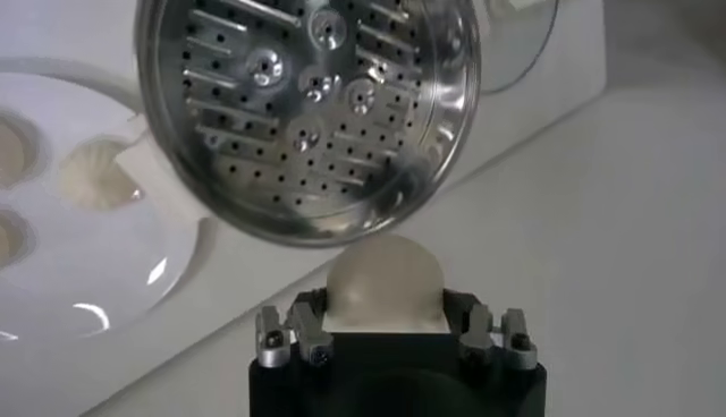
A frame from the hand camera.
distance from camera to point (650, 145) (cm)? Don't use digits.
fifty-five centimetres
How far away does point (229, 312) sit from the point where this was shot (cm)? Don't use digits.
fifty-six centimetres
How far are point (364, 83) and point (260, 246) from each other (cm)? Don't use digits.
twenty-nine centimetres
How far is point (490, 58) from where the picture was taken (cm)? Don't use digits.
sixty-three centimetres
